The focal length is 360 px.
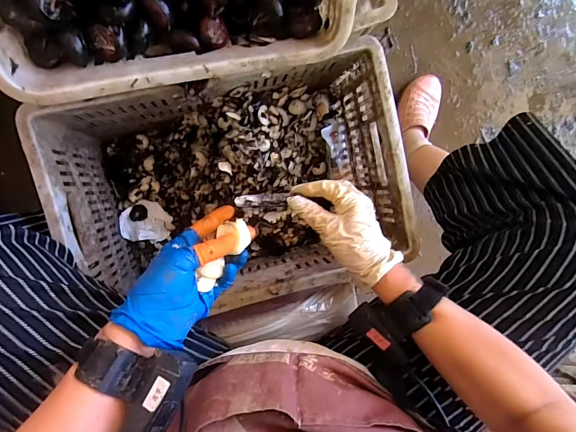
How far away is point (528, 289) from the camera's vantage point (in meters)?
0.38

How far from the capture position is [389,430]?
30.7 centimetres

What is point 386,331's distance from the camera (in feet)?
1.25

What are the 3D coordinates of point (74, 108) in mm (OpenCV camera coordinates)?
(-261, -131, 428)

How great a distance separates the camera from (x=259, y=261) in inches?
24.73

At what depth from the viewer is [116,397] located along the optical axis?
0.28m

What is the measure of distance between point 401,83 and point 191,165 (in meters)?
0.48

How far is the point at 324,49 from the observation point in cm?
38.3

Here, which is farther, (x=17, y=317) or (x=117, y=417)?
(x=17, y=317)

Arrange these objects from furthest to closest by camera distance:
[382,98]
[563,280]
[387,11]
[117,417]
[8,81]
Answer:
[382,98] → [387,11] → [563,280] → [8,81] → [117,417]

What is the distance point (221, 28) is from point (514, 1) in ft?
2.53

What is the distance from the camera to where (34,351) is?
319mm

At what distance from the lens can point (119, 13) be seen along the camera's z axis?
33.7 cm

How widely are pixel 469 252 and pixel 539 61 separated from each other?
25.02 inches

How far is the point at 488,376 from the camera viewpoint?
1.017 ft

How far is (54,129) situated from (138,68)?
0.21m

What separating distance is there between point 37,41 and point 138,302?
0.951 ft

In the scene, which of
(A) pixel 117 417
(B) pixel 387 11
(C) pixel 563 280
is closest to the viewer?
(A) pixel 117 417

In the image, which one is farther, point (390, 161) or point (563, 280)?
point (390, 161)

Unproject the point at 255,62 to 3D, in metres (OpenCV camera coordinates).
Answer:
(-0.034, -0.160, 0.372)

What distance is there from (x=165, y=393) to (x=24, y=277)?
18.7 cm

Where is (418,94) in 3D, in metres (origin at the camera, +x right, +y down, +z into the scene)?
(0.266, -0.249, 0.744)
